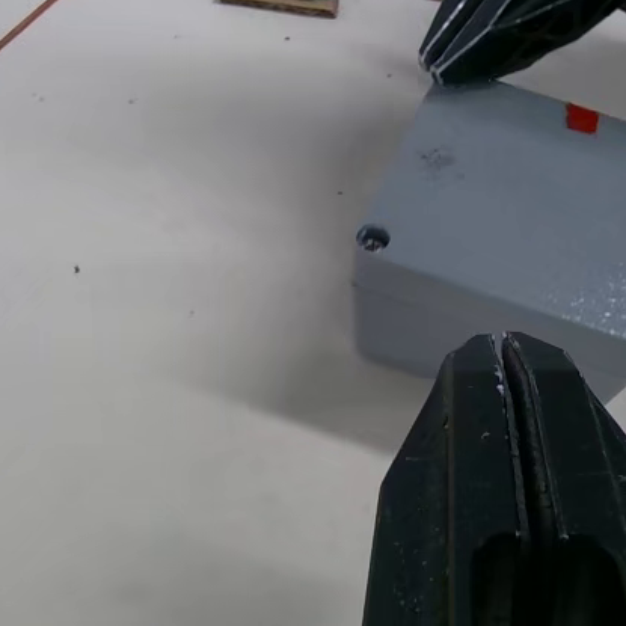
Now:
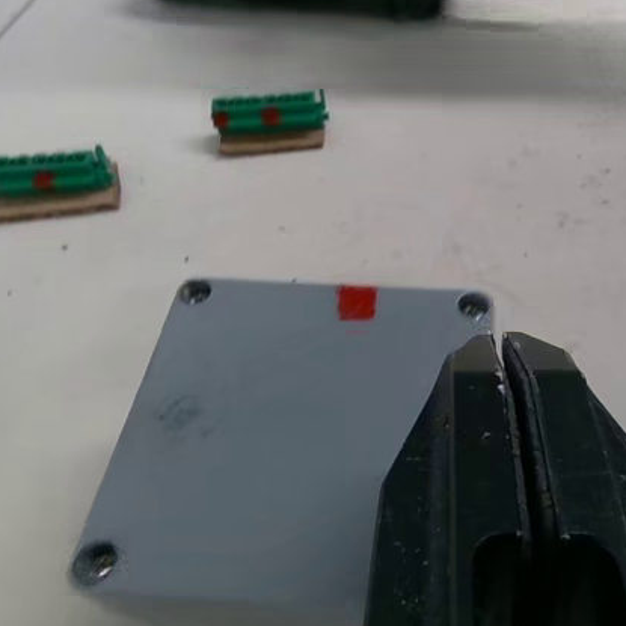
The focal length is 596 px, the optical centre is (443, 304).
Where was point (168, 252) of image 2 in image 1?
[376, 65]
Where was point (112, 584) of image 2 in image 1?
[381, 255]
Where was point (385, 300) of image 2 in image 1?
[605, 125]
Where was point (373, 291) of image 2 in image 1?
[596, 115]
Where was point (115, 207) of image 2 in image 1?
[333, 15]
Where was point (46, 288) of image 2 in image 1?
[271, 67]
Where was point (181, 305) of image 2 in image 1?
[438, 84]
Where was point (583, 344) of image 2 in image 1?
out of view
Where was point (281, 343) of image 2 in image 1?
[518, 133]
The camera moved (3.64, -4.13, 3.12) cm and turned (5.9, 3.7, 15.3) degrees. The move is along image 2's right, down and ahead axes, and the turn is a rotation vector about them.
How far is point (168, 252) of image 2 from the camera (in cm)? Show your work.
In image 1: (376, 65)
Lens distortion: small
Without the rotation = (376, 65) rotated by (-5.9, -3.7, -15.3) degrees = (288, 161)
Disparity in x = 288 - 168 = 120 px
Pixels from centre = 288 - 443 = -155 px
Depth = (focal length * move right - pixels from centre * move ahead) / disparity = (596 * 3.64 - (-155) * 3.12) / 120 = (2169.44 - (-483.6)) / 120 = 2653.04 / 120 = 22.1 cm
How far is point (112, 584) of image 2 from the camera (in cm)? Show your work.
In image 1: (381, 255)
Lens distortion: too large to triangulate
Estimated depth ~ 10.5 cm
